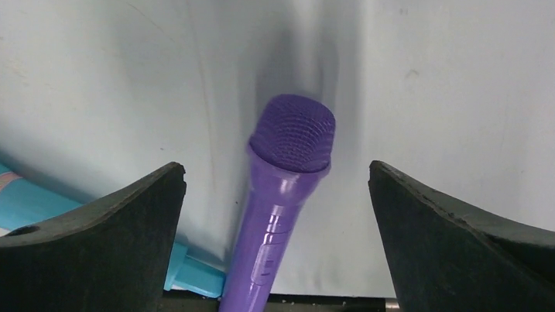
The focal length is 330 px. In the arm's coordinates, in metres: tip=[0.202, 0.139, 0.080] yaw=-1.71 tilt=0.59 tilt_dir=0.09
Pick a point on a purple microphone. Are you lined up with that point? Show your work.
Purple microphone: pixel (289, 148)
Spot straight below the gripper: (283, 150)
Gap right in the picture ≈ 0.004 m
Gap up in the picture ≈ 0.002 m
Picture right, in the arm's axes = (cos(yaw), sin(yaw)) = (cos(-1.71), sin(-1.71)) = (-0.139, -0.990)
Picture up, in the arm's axes = (-sin(yaw), cos(yaw)) = (0.990, -0.139)
Move = gap right * picture right + gap up * picture up = 0.004 * (-0.139, -0.990) + 0.002 * (0.990, -0.139) = (0.001, -0.004) m
New position = tip + move = (0.202, 0.139) + (0.001, -0.004) = (0.203, 0.135) m
Length of the move = sqrt(0.001^2 + (-0.004)^2) = 0.004 m
Lined up (within 0.02 m)? 0.004 < 0.02, so yes
